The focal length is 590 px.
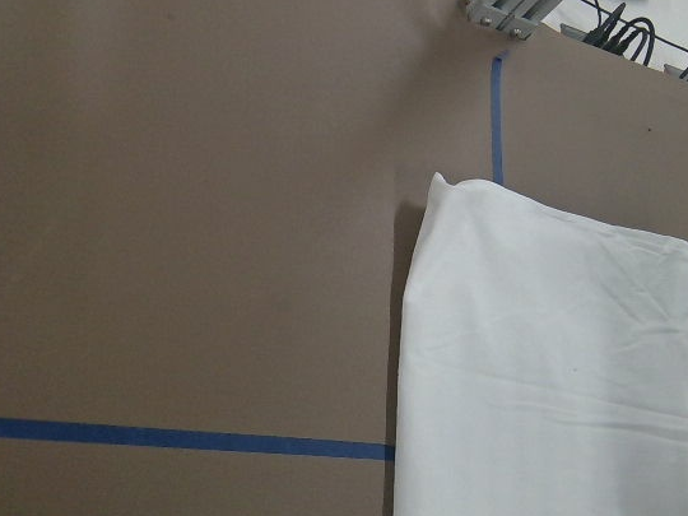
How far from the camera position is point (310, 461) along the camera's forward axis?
1.198ft

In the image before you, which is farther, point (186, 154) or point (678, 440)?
point (678, 440)

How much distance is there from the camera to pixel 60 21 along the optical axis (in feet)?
1.27

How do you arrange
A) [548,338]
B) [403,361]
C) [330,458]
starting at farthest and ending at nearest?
[548,338], [403,361], [330,458]

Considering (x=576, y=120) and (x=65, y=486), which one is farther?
(x=576, y=120)

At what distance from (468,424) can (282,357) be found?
0.458ft

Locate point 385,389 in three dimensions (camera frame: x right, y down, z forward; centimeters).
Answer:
(2.8, 8.8, 39.8)

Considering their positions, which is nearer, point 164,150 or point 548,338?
point 164,150

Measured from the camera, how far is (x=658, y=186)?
0.57m

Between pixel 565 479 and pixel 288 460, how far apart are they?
208 millimetres

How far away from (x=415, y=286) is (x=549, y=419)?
143 mm

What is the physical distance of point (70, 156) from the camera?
365 millimetres

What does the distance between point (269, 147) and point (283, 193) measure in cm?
3.5

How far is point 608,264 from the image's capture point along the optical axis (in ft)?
1.64

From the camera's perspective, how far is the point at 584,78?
57.2cm

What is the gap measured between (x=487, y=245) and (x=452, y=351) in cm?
9.2

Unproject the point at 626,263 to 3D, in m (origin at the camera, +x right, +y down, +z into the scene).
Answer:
(0.243, 0.004, 0.507)

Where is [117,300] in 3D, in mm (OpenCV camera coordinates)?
(-133, 25, 351)

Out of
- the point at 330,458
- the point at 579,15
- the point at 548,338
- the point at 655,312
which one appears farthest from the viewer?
the point at 579,15

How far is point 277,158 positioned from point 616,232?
0.30 m

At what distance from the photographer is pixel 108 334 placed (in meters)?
0.34

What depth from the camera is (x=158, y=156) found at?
0.39m

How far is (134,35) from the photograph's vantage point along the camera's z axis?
40.5cm
